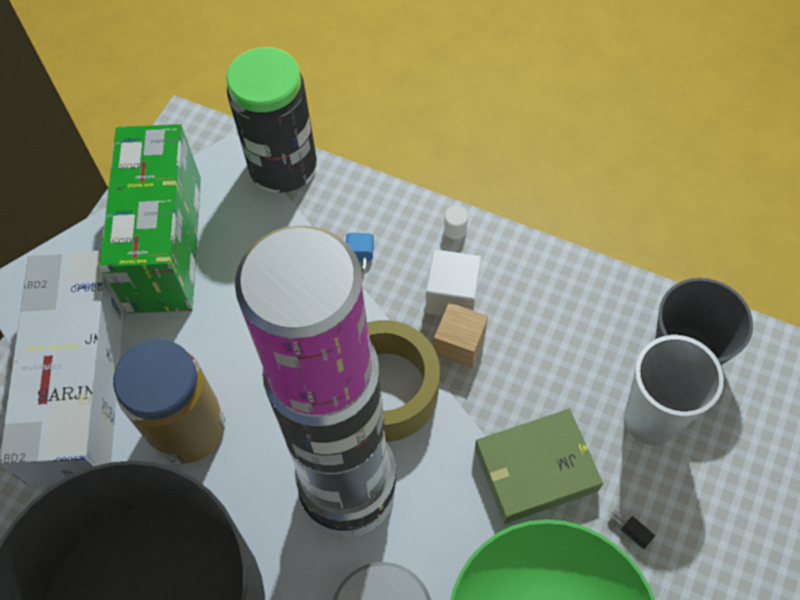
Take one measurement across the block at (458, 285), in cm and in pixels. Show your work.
Actual size ~ 4.8 cm
Endpoints: (427, 281), (477, 288)
Size in the image = sqrt((477 - 427)**2 + (288 - 281)**2) = 50 px
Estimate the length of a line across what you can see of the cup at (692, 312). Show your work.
Actual size ~ 8.3 cm
Endpoints: (661, 300), (751, 336)
Size in the image = sqrt((751 - 661)**2 + (336 - 300)**2) = 97 px
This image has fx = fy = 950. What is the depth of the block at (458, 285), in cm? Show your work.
Depth = focal length * actual size / size in the image = 950 * 4.8 / 50 = 91.2 cm
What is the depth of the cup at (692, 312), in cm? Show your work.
Depth = focal length * actual size / size in the image = 950 * 8.3 / 97 = 81.3 cm
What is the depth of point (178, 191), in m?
0.903
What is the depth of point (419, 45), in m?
1.991
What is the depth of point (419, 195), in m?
0.999
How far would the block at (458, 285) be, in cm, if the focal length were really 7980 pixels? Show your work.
Depth = focal length * actual size / size in the image = 7980 * 4.8 / 50 = 766.1 cm
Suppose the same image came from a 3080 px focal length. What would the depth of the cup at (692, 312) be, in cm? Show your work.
Depth = focal length * actual size / size in the image = 3080 * 8.3 / 97 = 263.5 cm
